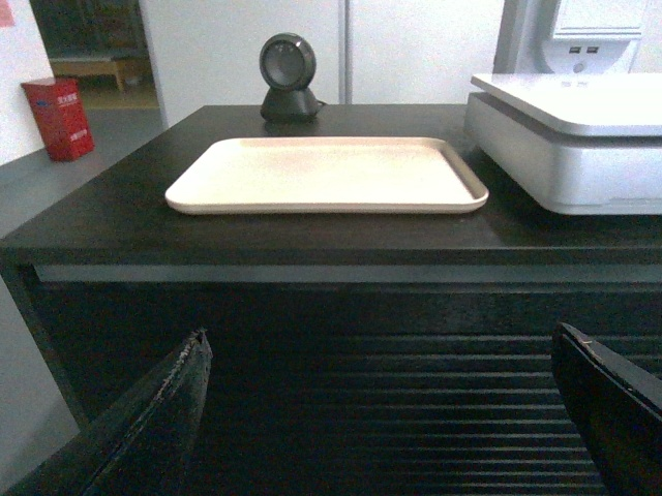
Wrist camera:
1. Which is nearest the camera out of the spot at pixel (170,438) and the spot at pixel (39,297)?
Pretty sure it's the spot at pixel (170,438).
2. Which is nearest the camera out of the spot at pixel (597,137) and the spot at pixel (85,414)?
Pretty sure it's the spot at pixel (597,137).
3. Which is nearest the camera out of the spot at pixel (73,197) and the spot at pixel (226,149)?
Pretty sure it's the spot at pixel (73,197).
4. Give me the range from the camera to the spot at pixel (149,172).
Roughly 49.2 centimetres from the viewpoint.
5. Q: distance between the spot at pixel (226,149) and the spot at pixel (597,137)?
approx 42.6 centimetres
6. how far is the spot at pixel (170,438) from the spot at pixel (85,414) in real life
Looks like 41.3 centimetres.
